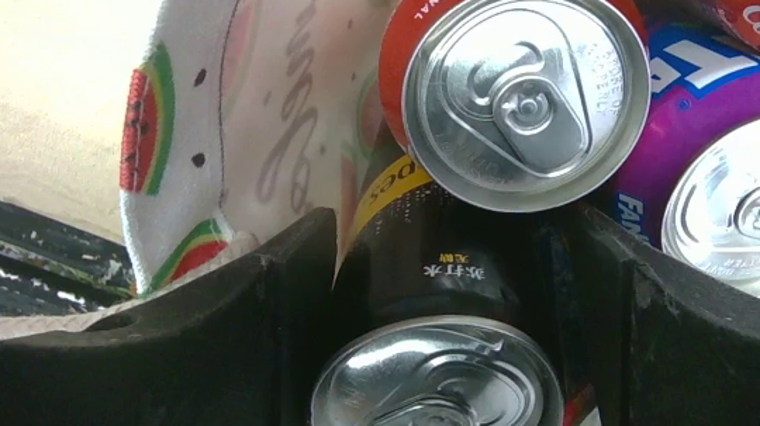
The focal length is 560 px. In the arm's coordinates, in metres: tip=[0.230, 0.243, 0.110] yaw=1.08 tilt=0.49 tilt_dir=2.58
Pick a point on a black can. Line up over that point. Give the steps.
Black can: pixel (437, 405)
Spot straight below the gripper: (452, 216)
Offset right in the image ≈ -0.005 m
Offset up in the image ≈ -0.018 m
Image right, in the arm's axes = (cos(yaw), sin(yaw)) = (cos(1.08), sin(1.08)) = (0.471, 0.882)
Image up, in the arm's axes = (-sin(yaw), cos(yaw)) = (-0.882, 0.471)
Move = offset right × image right + offset up × image up = -0.005 × (0.471, 0.882) + (-0.018) × (-0.882, 0.471) = (0.014, -0.013) m
New position = tip + move = (0.230, 0.243) + (0.014, -0.013) = (0.244, 0.230) m
Distance to move = √(0.014² + (-0.013)²) = 0.019 m
Already lined up (within 0.02 m)? 0.019 < 0.02, so yes
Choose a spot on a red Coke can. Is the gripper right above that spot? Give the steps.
Red Coke can: pixel (525, 94)
Spot straight below the gripper: (452, 216)
Offset right in the image ≈ 0.015 m
Offset up in the image ≈ 0.039 m
Image right, in the arm's axes = (cos(yaw), sin(yaw)) = (cos(1.08), sin(1.08)) = (0.471, 0.882)
Image up, in the arm's axes = (-sin(yaw), cos(yaw)) = (-0.882, 0.471)
Move = offset right × image right + offset up × image up = 0.015 × (0.471, 0.882) + 0.039 × (-0.882, 0.471) = (-0.027, 0.032) m
New position = tip + move = (0.230, 0.243) + (-0.027, 0.032) = (0.203, 0.275) m
Distance to move = √((-0.027)² + 0.032²) = 0.042 m
Lined up (within 0.02 m)? 0.042 ≥ 0.02, so no
